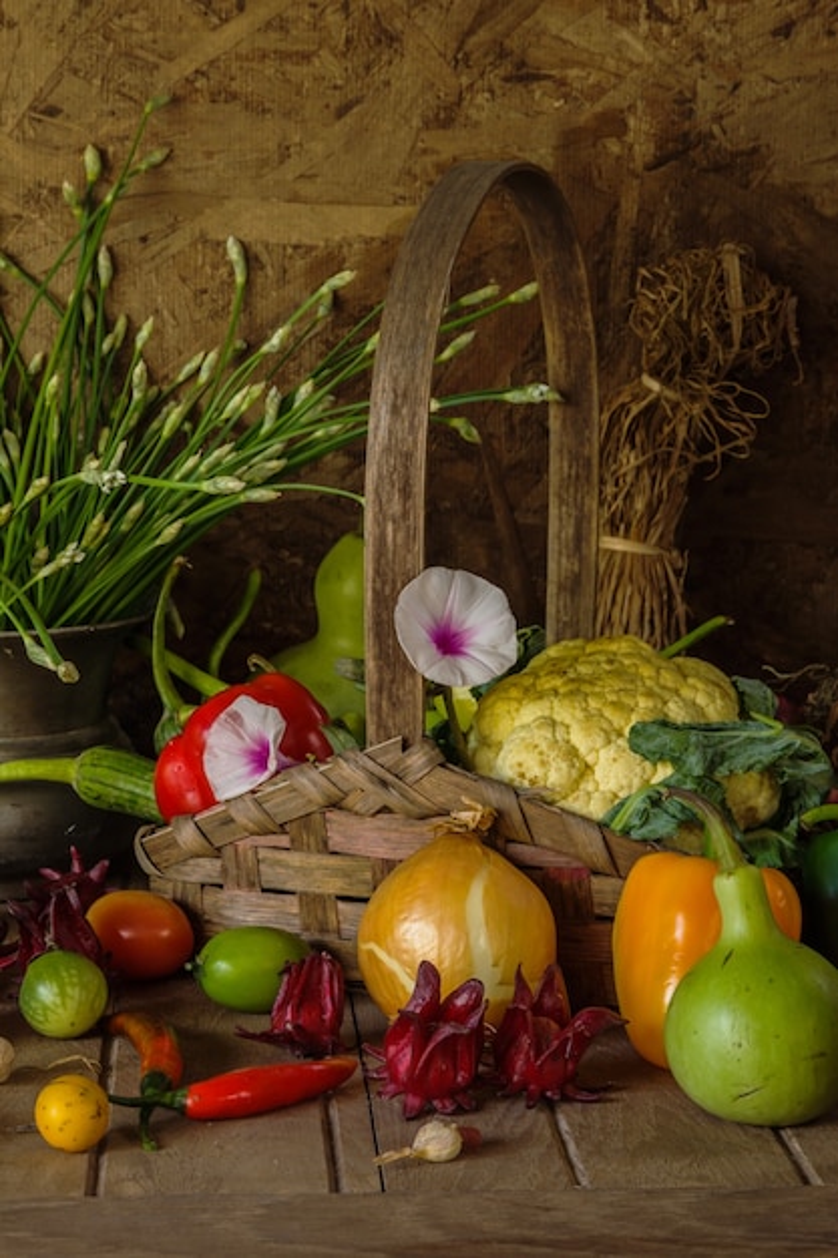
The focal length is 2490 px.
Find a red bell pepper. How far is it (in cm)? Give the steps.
Location: (240, 742)
Edges: (155, 792), (316, 700)
Span in the image = sqrt((316 - 155)^2 + (792 - 700)^2) = 185 px
Physical span: about 8.8 cm
Depth = focal length * physical span / span in the image = 2490 * 8.8 / 185 = 118.4 cm
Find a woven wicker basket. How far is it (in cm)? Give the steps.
Location: (402, 770)
Edges: (348, 975), (535, 167)
Span in the image = sqrt((535 - 348)^2 + (975 - 167)^2) = 829 px
Physical span: about 37.3 cm
Depth = focal length * physical span / span in the image = 2490 * 37.3 / 829 = 112.0 cm
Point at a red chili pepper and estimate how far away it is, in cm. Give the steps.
Location: (252, 1088)
Edges: (115, 1104), (356, 1068)
Span in the image = sqrt((356 - 115)^2 + (1104 - 1068)^2) = 244 px
Physical span: about 10.1 cm
Depth = focal length * physical span / span in the image = 2490 * 10.1 / 244 = 103.1 cm
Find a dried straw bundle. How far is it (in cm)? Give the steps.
Location: (678, 421)
Edges: (617, 630), (730, 244)
Span in the image = sqrt((730 - 617)^2 + (630 - 244)^2) = 402 px
Physical span: about 22.1 cm
Depth = focal length * physical span / span in the image = 2490 * 22.1 / 402 = 136.9 cm
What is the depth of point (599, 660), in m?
1.173
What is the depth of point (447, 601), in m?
1.107
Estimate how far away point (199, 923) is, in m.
1.169
